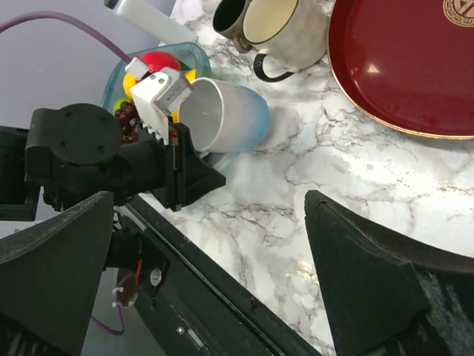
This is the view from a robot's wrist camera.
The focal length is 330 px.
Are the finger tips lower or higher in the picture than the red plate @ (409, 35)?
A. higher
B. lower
B. lower
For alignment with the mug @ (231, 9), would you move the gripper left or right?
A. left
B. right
B. right
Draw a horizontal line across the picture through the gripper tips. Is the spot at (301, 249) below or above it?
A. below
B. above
A. below
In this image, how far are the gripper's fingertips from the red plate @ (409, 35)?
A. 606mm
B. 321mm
B. 321mm
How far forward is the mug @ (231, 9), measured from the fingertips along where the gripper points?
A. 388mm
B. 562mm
A. 388mm
